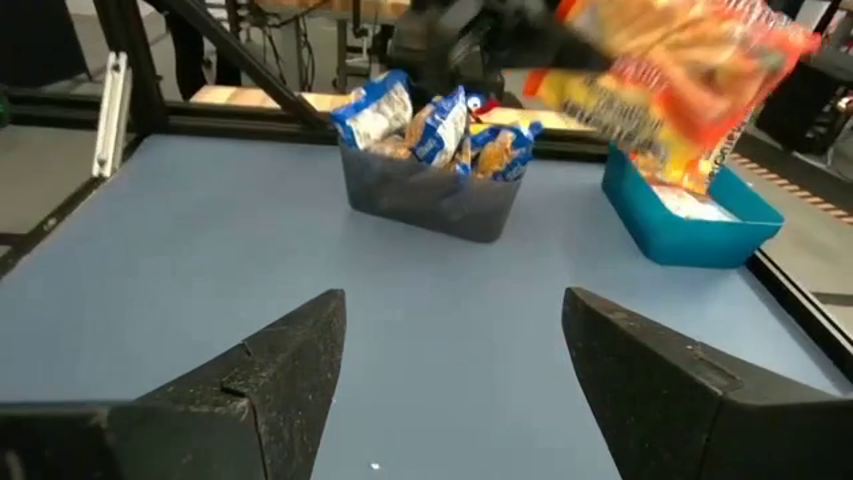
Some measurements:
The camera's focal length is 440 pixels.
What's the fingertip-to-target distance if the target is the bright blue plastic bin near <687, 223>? 39.9 cm
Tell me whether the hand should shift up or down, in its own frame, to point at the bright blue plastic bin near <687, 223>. down
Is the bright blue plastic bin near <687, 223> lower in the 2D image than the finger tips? no
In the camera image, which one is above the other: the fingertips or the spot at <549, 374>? the fingertips
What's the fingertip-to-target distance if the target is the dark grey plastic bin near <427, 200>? 34.8 cm
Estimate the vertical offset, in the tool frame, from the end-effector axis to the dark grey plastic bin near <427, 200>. down by 6.7 cm
